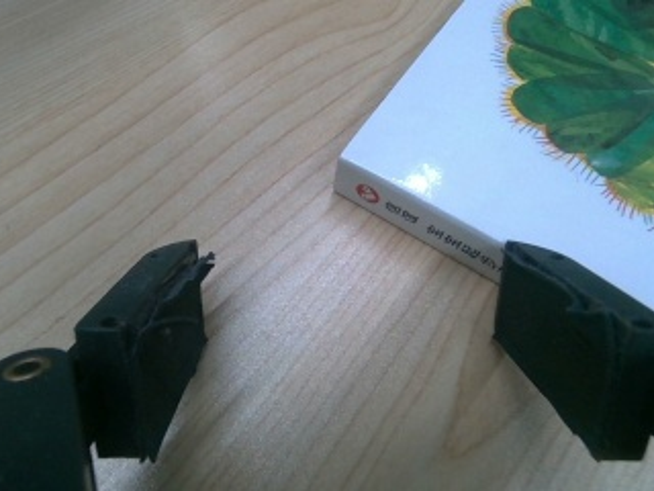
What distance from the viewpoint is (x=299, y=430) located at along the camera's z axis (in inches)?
3.91

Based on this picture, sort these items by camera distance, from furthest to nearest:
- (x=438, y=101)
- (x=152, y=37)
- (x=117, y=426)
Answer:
(x=152, y=37) > (x=438, y=101) > (x=117, y=426)

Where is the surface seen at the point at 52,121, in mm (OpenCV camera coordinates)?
(-82, -37, 128)

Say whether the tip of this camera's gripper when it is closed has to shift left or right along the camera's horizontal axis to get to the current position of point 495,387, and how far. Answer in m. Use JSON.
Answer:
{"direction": "right", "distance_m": 0.037}

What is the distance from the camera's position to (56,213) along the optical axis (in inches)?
4.53

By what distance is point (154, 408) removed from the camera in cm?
6.9

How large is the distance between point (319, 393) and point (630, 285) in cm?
7.0

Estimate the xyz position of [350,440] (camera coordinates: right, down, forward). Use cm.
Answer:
(0.5, 4.4, 9.9)

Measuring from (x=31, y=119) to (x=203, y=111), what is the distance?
0.167ft

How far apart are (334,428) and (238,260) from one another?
4.7 centimetres

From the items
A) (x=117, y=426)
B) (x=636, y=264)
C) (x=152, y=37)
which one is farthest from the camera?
(x=152, y=37)

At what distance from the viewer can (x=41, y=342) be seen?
0.329 ft

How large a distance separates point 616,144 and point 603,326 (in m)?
0.077

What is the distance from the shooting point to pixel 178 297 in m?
0.076

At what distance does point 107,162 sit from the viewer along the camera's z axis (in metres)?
0.123

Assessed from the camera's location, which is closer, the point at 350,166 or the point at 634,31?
the point at 350,166

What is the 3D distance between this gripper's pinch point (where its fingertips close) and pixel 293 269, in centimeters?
1.2

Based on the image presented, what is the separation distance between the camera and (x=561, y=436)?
0.104 metres

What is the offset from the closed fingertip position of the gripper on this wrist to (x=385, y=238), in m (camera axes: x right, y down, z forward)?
(0.012, -0.009, 0.008)

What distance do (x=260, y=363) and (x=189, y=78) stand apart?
3.64 inches

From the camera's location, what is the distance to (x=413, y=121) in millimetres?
121

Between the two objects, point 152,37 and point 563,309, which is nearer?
point 563,309

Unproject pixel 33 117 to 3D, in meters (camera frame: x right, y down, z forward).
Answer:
(-0.088, -0.038, 0.128)

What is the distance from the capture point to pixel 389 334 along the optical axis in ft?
0.363

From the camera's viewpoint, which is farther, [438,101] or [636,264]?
[438,101]

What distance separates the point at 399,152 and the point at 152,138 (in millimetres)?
72

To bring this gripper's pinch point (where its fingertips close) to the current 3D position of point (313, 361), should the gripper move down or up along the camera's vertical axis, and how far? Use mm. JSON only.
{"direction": "down", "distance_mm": 20}
